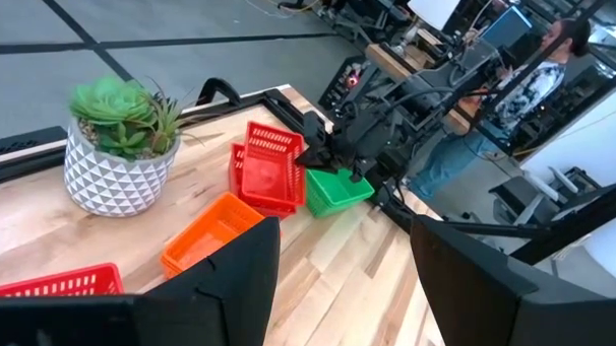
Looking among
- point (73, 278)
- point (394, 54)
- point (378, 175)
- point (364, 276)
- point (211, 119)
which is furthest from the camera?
point (394, 54)

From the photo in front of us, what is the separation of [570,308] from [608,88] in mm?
4635

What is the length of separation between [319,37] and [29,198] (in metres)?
4.54

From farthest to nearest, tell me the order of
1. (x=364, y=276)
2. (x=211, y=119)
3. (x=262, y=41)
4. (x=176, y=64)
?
(x=262, y=41) > (x=176, y=64) > (x=211, y=119) > (x=364, y=276)

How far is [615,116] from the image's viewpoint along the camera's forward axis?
10.988 feet

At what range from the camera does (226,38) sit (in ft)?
10.09

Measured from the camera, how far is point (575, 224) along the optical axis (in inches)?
25.62

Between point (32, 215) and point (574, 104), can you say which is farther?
point (574, 104)

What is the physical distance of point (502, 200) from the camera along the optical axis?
2.56 meters

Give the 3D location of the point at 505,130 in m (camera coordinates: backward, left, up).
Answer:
(-2.068, -1.266, 0.274)

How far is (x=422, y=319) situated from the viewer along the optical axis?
0.67 metres

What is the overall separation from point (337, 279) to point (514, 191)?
249.2 centimetres

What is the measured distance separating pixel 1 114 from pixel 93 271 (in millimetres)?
1608

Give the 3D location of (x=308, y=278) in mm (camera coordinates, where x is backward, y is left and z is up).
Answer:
(-589, -1, -189)

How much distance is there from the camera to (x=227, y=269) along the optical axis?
0.228ft

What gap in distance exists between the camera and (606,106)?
11.045 ft

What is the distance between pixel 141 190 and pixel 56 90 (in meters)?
1.71

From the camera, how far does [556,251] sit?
68.3 centimetres

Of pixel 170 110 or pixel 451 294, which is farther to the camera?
pixel 170 110

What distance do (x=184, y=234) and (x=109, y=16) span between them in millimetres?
2603

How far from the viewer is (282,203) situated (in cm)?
57.6

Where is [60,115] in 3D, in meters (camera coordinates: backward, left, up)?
(-1.627, 1.215, 0.285)

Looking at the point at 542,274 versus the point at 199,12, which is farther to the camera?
the point at 199,12
